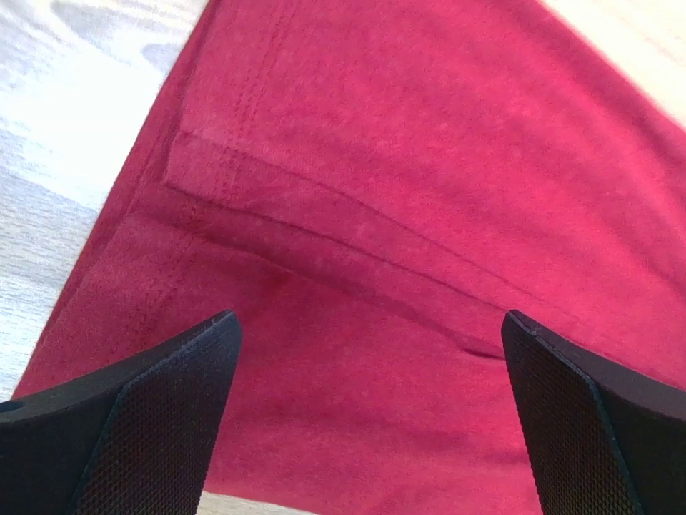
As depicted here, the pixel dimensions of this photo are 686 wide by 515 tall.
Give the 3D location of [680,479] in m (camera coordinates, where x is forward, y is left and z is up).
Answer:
(0.055, -0.043, -0.029)

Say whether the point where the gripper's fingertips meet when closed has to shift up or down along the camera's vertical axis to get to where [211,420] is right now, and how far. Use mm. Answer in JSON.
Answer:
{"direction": "down", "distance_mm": 23}

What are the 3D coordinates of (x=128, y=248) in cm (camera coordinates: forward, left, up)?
(17.7, 7.7, 0.3)

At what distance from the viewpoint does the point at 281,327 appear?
196mm

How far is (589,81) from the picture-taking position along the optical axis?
22.3 centimetres

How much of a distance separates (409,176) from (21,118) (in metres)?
0.141

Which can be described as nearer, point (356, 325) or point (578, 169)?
point (356, 325)

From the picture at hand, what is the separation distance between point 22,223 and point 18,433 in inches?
4.99

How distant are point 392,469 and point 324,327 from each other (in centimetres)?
7.9

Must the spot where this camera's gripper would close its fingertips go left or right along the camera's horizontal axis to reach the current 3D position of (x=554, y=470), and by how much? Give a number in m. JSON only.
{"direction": "right", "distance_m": 0.039}

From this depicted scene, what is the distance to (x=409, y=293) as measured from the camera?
0.210 metres

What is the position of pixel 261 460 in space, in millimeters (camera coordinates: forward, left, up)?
(200, 34, -86)

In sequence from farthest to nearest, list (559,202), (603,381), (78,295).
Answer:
1. (559,202)
2. (78,295)
3. (603,381)

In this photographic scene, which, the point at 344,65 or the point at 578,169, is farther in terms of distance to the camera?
the point at 578,169

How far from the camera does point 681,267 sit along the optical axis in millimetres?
253

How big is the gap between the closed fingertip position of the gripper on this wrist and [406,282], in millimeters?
65

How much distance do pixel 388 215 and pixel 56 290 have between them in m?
0.127

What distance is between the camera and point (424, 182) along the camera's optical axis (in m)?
0.205

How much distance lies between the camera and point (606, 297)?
24.2 cm

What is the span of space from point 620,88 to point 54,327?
0.905 feet

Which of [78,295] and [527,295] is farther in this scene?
[527,295]

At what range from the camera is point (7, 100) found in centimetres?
16.3

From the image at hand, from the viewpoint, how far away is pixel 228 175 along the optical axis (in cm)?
18.2

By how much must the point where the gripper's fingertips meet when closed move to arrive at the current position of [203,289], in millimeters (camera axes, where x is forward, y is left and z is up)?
(38, 63, 8)

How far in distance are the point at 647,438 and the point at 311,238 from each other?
0.488 feet

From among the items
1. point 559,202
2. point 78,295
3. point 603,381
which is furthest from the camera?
point 559,202

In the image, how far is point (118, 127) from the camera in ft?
0.565
